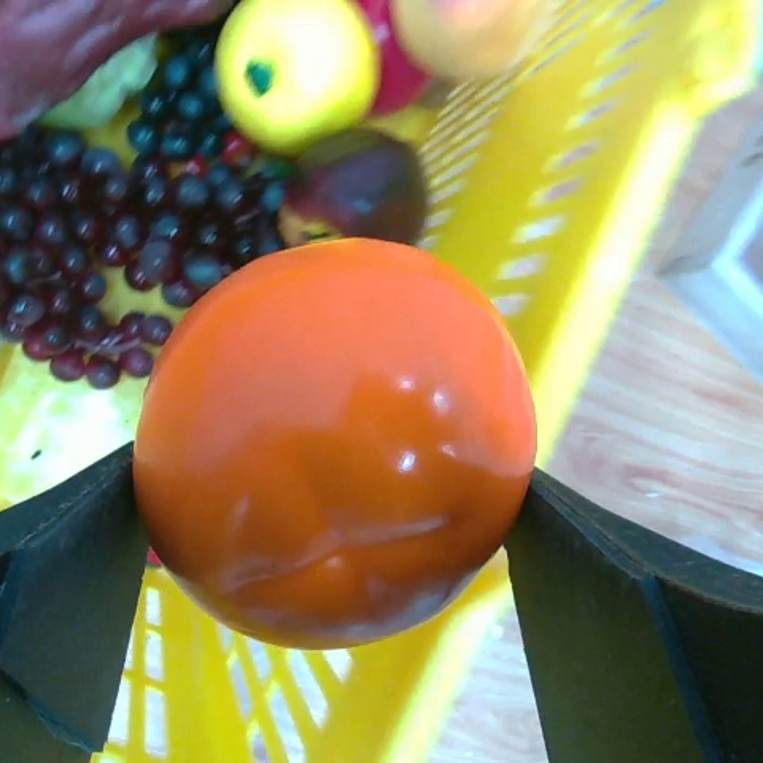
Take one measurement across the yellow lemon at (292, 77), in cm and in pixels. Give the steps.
Real span ≈ 8.0 cm
Edge pixels: (216, 77), (379, 77)
Span in the image = 379 - 216 = 163 px
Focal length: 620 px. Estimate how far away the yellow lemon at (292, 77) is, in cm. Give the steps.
Depth = focal length × real span / span in the image = 620 × 8.0 / 163 = 30.4 cm
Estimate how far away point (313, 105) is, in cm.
29.3
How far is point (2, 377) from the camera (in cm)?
34.5
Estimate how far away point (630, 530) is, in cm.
9.8
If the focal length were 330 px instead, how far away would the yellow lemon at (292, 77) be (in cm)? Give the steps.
Depth = focal length × real span / span in the image = 330 × 8.0 / 163 = 16.2 cm
